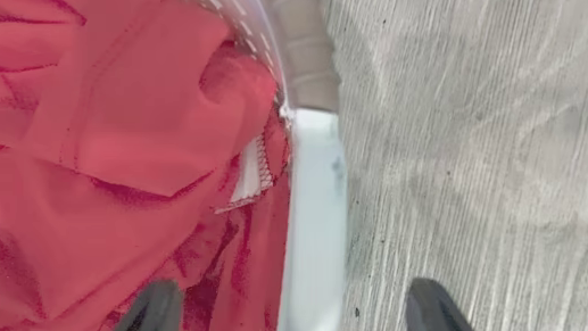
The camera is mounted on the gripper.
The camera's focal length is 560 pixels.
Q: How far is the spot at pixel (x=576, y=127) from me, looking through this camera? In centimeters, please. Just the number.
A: 26.8
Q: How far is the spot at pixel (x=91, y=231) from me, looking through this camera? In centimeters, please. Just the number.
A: 20.0
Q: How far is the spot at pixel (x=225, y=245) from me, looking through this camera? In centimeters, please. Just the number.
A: 22.9
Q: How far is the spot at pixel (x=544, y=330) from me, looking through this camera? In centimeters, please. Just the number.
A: 27.0
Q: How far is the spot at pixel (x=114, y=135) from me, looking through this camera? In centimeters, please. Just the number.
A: 18.2
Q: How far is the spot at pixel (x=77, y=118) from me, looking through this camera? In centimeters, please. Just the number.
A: 18.3
